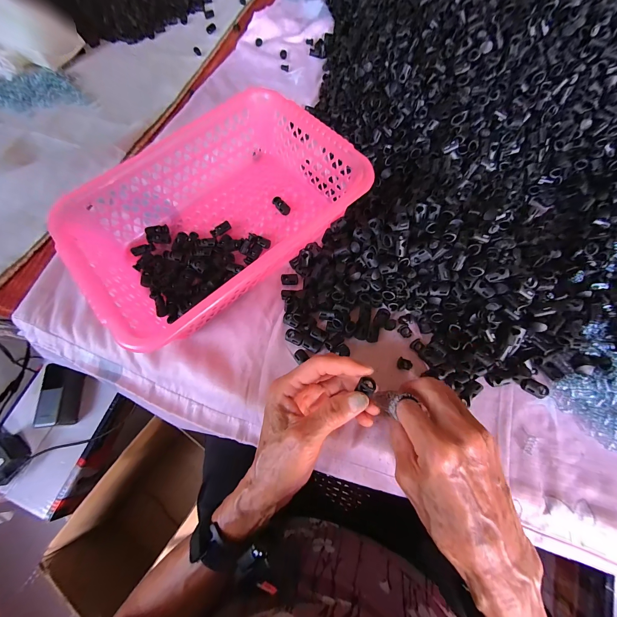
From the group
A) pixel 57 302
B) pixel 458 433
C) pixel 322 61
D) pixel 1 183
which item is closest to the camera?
pixel 458 433

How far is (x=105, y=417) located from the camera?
60.0 centimetres

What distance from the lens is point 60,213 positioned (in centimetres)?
29.7

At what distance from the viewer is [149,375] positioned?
12.18 inches

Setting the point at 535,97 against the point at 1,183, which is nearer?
the point at 535,97

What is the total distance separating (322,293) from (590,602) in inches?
19.66

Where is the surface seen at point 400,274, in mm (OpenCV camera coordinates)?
(99, -37, 298)

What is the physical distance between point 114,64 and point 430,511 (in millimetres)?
819

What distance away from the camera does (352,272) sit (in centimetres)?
30.4

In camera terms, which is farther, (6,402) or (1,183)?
(6,402)

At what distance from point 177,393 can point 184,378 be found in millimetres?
22

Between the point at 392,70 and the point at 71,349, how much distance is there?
54.4 centimetres

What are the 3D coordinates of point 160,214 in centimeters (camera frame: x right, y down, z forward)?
(-19.7, -12.4, 36.9)

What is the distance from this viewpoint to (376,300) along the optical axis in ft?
0.997

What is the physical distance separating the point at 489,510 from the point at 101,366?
1.262 feet

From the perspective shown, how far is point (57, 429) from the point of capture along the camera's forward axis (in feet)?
1.955

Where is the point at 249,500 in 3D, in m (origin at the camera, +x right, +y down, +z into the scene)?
(-0.047, 0.154, 0.222)

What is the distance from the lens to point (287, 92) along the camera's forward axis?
0.474m

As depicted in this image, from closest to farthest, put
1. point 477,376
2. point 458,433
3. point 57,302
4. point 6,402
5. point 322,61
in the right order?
point 458,433
point 477,376
point 57,302
point 322,61
point 6,402

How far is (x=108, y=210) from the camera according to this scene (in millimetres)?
329

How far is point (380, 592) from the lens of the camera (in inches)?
11.06

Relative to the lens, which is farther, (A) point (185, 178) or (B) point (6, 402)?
(B) point (6, 402)

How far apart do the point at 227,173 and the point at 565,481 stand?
1.657 feet
